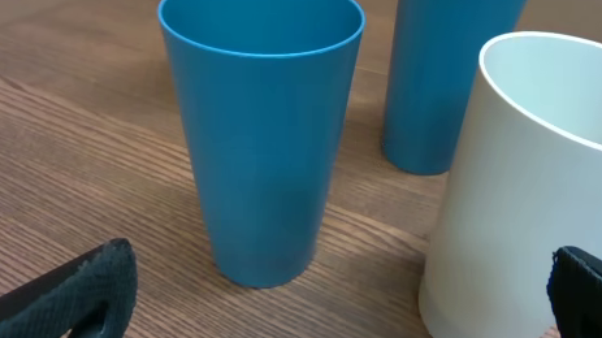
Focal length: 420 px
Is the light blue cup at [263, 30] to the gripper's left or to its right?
left
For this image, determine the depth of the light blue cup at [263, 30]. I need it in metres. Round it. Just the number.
0.24
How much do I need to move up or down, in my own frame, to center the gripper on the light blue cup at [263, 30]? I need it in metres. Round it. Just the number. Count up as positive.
+0.01
